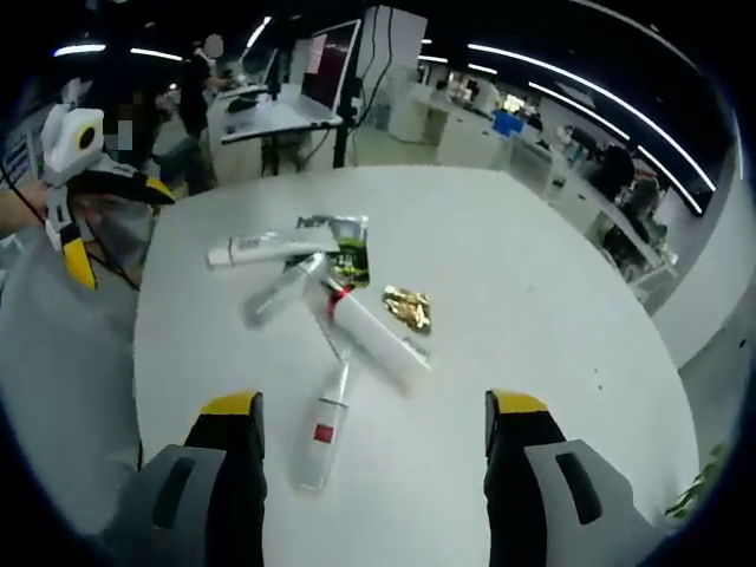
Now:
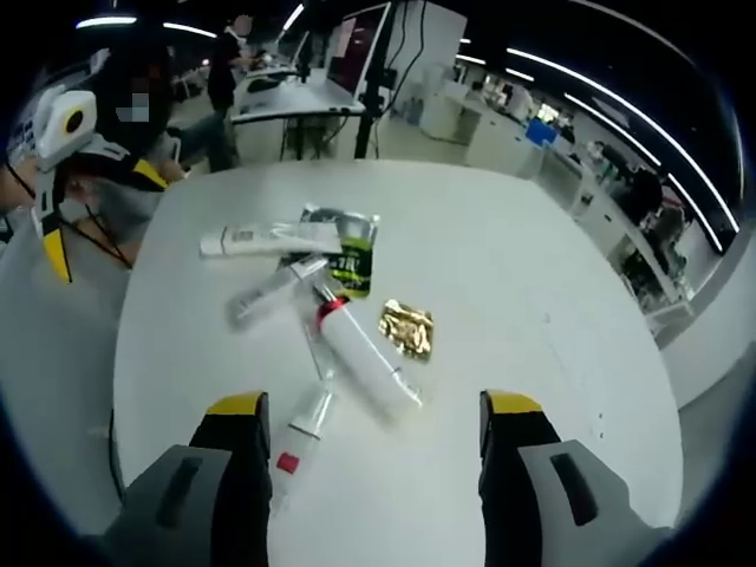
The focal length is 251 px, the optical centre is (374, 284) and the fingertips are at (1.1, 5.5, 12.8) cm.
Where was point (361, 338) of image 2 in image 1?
[370, 319]
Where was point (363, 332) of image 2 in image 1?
[371, 314]
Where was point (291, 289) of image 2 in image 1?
[301, 285]
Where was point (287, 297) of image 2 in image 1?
[299, 291]
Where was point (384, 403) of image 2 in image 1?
[397, 371]
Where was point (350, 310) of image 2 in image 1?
[356, 297]
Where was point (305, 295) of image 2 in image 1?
[314, 288]
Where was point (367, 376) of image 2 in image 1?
[380, 351]
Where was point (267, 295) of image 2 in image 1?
[281, 291]
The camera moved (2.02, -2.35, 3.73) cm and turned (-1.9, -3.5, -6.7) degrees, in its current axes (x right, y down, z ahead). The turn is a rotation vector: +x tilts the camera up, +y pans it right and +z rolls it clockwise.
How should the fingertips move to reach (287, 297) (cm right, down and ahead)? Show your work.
Match in image 1: (299, 291)
Lens distortion: small
With the camera's turn undone = (299, 291) rotated by (1.9, 3.5, 6.7) degrees = (316, 275)
Disparity in x = 316 - 287 = 29 px
Pixels from centre = 316 - 374 = -58 px
Depth = (focal length * move right - pixels from centre * move ahead) / disparity = (251 * 2.02 - (-58) * 3.73) / 29 = (507.02 - (-216.34)) / 29 = 723.36 / 29 = 24.9 cm
Right of the camera ~ -9.0 cm
Down from the camera ~ 1.3 cm
From the fingertips = (right, down, depth) - fingertips = (-9.0, 1.3, 24.9) - (1.1, 5.5, 12.8) = (-10.1, -4.2, 12.1) cm
Would closing now pinch that exact spot? no
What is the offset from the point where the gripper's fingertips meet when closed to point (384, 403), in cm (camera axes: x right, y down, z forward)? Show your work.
Match in image 1: (397, 371)
Lens distortion: too large to triangulate
Depth ~ 20.3 cm
Right of the camera ~ 0.9 cm
Down from the camera ~ 10.5 cm
From the fingertips = (right, down, depth) - fingertips = (0.9, 10.5, 20.3) - (1.1, 5.5, 12.8) = (-0.2, 5.0, 7.5) cm
Would closing now pinch that exact spot? no
